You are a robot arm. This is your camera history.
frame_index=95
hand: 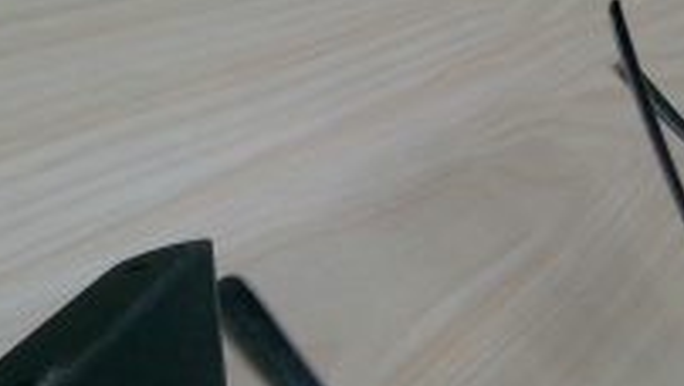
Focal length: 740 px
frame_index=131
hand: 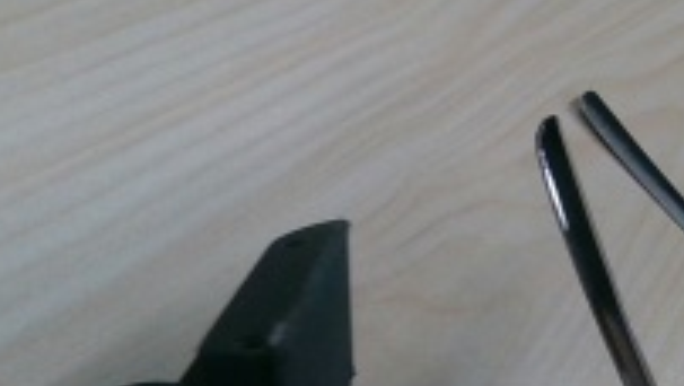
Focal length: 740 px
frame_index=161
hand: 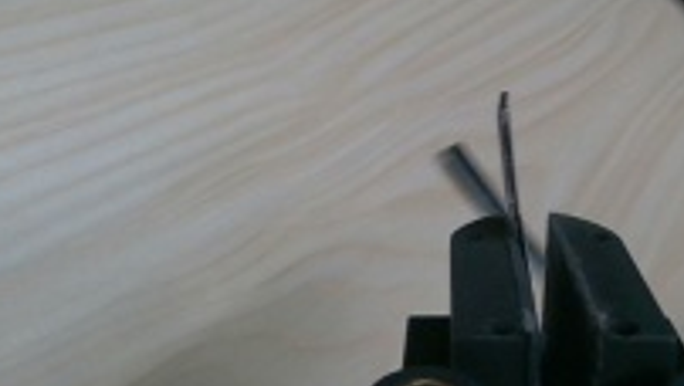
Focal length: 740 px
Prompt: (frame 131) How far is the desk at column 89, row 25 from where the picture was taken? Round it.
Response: 18 cm from the camera.

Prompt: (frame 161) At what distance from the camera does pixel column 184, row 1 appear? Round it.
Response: Around 21 cm.

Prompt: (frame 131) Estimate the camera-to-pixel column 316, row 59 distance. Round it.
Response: Roughly 19 cm.

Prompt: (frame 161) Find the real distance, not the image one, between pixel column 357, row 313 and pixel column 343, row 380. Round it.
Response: Around 2 cm.

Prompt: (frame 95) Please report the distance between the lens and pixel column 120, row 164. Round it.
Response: Approximately 19 cm.

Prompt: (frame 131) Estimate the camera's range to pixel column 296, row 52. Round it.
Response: 19 cm.

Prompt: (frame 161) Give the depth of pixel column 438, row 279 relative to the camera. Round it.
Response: About 19 cm.

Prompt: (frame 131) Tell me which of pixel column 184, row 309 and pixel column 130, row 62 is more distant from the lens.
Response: The farther one is pixel column 130, row 62.

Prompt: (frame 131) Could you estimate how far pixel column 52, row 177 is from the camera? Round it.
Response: The camera is 15 cm from pixel column 52, row 177.

